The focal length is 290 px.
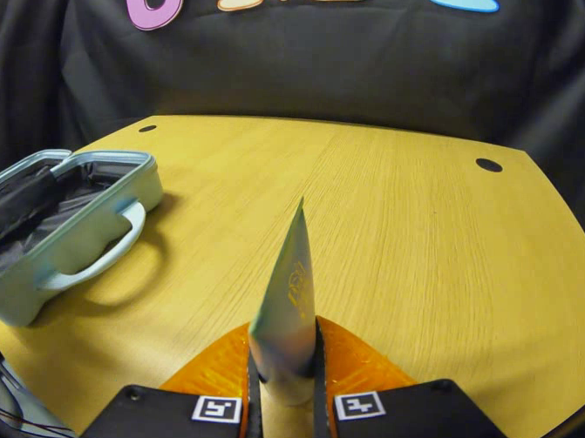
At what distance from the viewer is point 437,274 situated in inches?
10.45

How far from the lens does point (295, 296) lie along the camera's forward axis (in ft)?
0.344

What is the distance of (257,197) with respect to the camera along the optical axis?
0.396 meters

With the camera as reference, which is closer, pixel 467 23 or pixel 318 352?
pixel 318 352

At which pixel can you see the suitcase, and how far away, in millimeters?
(62,245), 229 millimeters

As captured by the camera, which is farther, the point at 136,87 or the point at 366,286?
the point at 136,87

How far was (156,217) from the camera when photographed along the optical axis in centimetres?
36.5

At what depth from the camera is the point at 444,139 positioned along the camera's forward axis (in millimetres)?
565

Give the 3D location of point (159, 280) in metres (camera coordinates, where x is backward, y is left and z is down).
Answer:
(-0.273, 0.144, 0.079)

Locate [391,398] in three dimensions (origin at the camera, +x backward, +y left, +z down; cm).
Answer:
(-6.9, -3.3, 6.7)

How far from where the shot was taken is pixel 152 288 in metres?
0.264

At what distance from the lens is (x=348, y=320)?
23.3 cm

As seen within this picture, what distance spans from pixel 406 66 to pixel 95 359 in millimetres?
778

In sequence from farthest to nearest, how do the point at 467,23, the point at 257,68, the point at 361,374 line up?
the point at 257,68 > the point at 467,23 > the point at 361,374

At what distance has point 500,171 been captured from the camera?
17.19 inches

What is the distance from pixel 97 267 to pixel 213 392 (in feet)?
0.734

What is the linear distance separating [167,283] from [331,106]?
0.579 metres

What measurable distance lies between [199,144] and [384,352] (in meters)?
0.560
